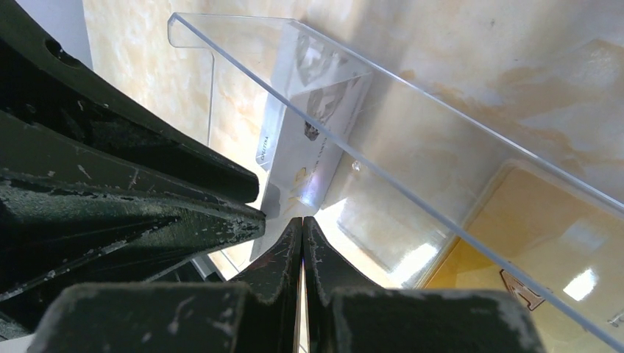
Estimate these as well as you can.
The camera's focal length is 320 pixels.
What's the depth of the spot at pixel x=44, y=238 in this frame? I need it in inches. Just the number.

3.3

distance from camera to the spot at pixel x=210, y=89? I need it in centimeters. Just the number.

23.3

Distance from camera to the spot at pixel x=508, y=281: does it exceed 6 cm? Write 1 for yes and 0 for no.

1

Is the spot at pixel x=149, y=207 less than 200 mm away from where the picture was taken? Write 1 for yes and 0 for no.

1

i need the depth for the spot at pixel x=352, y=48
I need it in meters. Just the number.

0.140

